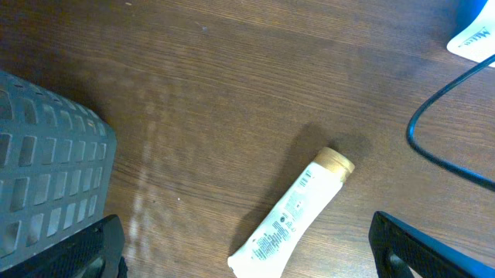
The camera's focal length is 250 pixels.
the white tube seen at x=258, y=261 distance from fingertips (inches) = 9.8
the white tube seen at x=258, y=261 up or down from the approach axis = down
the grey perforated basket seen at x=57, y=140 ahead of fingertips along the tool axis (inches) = 5.5
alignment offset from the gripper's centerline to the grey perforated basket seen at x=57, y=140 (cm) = left 17.9 / down 3.2
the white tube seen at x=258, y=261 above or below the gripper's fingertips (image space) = below
